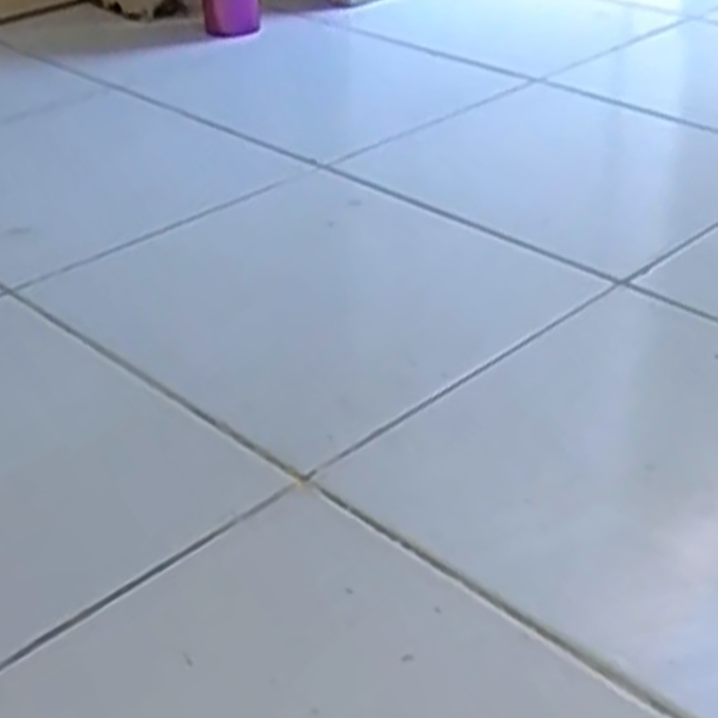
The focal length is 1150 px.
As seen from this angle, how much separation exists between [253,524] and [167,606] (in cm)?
6.5

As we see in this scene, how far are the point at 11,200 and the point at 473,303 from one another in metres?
0.491

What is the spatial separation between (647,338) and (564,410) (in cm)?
10.7

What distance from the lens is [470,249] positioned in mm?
1000

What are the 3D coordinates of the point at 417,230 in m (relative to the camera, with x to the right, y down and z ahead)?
(0.049, -0.108, 0.965)

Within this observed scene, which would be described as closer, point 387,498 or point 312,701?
point 312,701

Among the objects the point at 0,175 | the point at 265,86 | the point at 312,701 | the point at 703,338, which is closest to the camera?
the point at 312,701

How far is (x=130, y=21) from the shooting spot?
1338mm

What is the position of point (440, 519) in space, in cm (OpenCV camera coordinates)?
(4.1, 8.2, 59.1)

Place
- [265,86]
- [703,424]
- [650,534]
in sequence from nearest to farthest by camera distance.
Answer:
1. [650,534]
2. [703,424]
3. [265,86]

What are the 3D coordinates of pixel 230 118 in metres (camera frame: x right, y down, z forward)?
(-0.149, -0.279, 1.325)

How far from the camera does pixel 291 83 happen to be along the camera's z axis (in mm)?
1335

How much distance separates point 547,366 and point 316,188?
30.8 centimetres

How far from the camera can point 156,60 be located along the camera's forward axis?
1209 millimetres

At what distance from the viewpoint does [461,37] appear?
1.490 m

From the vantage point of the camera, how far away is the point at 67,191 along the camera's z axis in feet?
3.926

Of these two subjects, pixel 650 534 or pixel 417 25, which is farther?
pixel 417 25

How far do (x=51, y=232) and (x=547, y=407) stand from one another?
2.450 feet

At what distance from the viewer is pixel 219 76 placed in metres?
1.264

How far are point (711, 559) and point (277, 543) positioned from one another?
20.9 centimetres

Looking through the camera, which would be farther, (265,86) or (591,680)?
(265,86)

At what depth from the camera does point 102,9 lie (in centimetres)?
134.4

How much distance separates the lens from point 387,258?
0.984 meters
